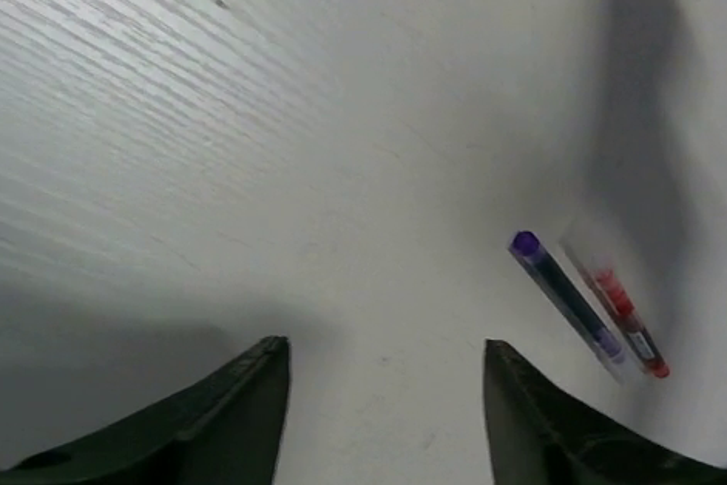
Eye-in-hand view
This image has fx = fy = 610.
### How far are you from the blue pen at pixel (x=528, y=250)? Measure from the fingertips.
113mm from the fingertips.

